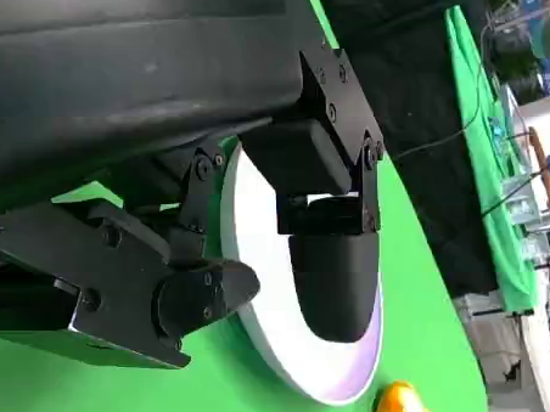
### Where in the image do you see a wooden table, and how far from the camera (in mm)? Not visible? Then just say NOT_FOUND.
NOT_FOUND

### Checking: how far is the plate located at (336, 383) from my camera right now? In mm, please. Not visible? Then just say NOT_FOUND.
roughly 305 mm

### the depth at point (314, 134)? In mm, please.
roughly 111 mm

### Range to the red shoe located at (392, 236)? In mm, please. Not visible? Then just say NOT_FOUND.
NOT_FOUND

